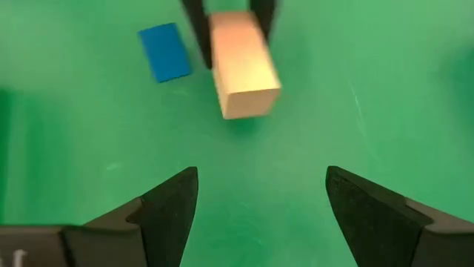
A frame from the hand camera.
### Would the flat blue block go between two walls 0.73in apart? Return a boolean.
false

